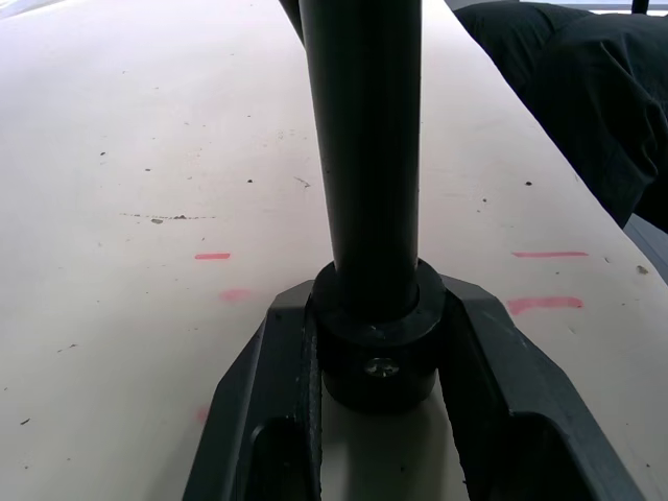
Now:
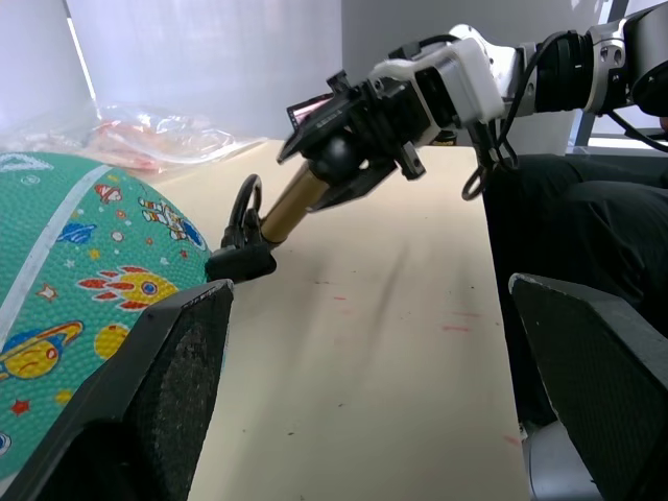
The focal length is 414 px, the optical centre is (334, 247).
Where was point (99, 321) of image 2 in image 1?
out of view
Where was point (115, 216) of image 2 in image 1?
out of view
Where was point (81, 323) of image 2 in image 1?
out of view
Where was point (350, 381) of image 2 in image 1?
out of view
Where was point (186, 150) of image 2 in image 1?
out of view
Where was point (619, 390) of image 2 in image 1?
on the gripper
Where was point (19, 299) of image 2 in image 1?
out of view
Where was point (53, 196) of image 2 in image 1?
out of view
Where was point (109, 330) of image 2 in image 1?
out of view
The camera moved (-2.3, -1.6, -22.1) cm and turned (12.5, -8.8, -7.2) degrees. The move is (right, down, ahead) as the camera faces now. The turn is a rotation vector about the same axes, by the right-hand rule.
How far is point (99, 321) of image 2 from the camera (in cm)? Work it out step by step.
Match in image 1: out of view, so can't triangulate
Depth: about 14.2 cm
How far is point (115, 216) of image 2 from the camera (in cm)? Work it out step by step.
Match in image 1: out of view, so can't triangulate
Depth: about 16.4 cm
